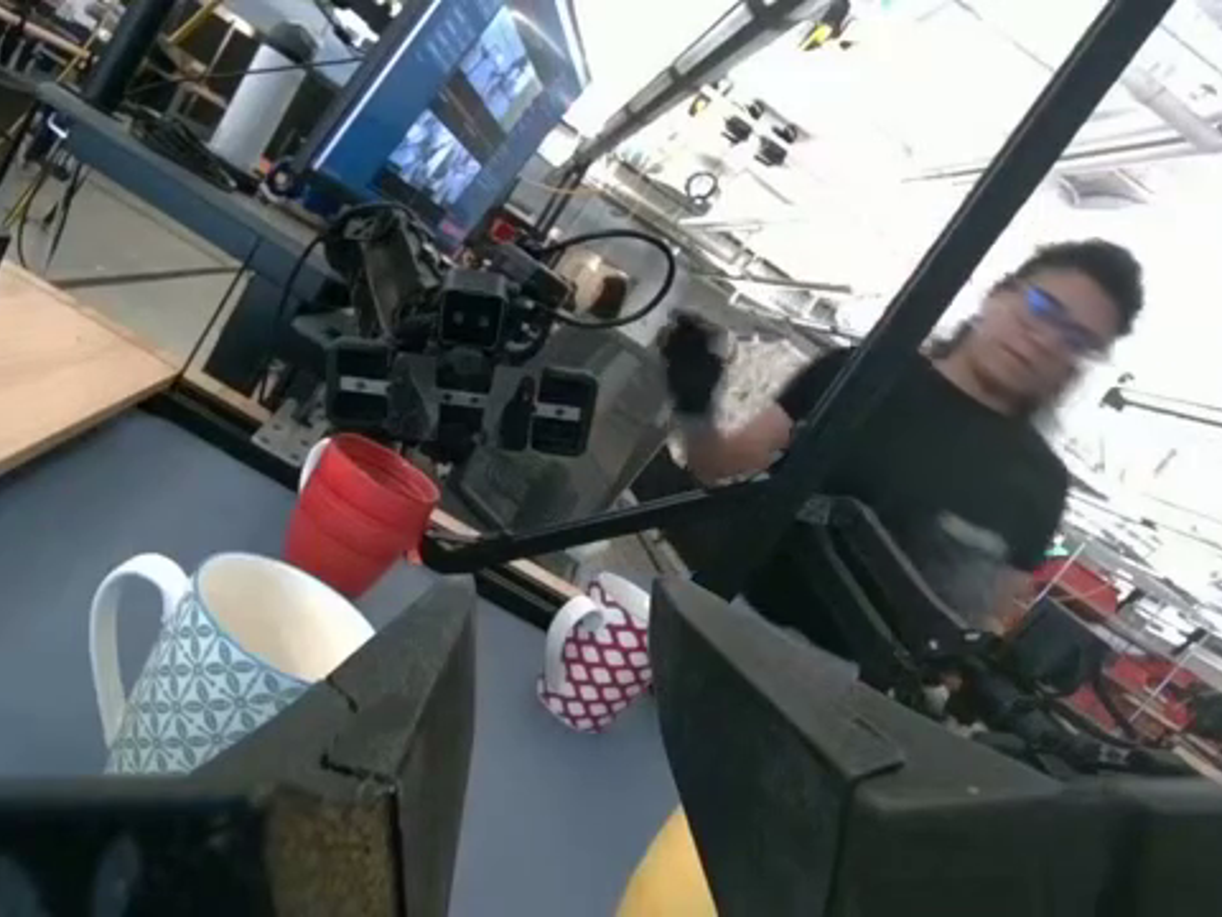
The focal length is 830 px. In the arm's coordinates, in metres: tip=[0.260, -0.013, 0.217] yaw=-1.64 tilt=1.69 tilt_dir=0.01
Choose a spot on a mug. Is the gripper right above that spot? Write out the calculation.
Mug: at (260, 625)
Where the gripper would land: below the image
Offset right in the image ≈ -0.040 m
Offset up in the image ≈ 0.221 m
Image right, in the arm's axes = (cos(yaw), sin(yaw)) = (cos(-1.64), sin(-1.64)) = (-0.069, -0.998)
Image up, in the arm's axes = (-sin(yaw), cos(yaw)) = (0.998, -0.069)
Move = offset right * image right + offset up * image up = -0.040 * (-0.069, -0.998) + 0.221 * (0.998, -0.069) = (0.223, 0.025) m
Goal = tip + move = (0.260, -0.013) + (0.223, 0.025) = (0.483, 0.012) m
Distance to move = sqrt(0.223^2 + 0.025^2) = 0.224 m
Lined up (within 0.02 m)? 0.224 >= 0.02, so no
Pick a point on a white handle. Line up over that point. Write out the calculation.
White handle: at (154, 569)
Where the gripper would land: below the image
Offset right in the image ≈ -0.087 m
Offset up in the image ≈ 0.206 m
Image right, in the arm's axes = (cos(yaw), sin(yaw)) = (cos(-1.64), sin(-1.64)) = (-0.069, -0.998)
Image up, in the arm's axes = (-sin(yaw), cos(yaw)) = (0.998, -0.069)
Move = offset right * image right + offset up * image up = -0.087 * (-0.069, -0.998) + 0.206 * (0.998, -0.069) = (0.212, 0.073) m
Goal = tip + move = (0.260, -0.013) + (0.212, 0.073) = (0.472, 0.060) m
Distance to move = sqrt(0.212^2 + 0.073^2) = 0.224 m
Lined up already (within 0.02 m)? 0.224 >= 0.02, so no
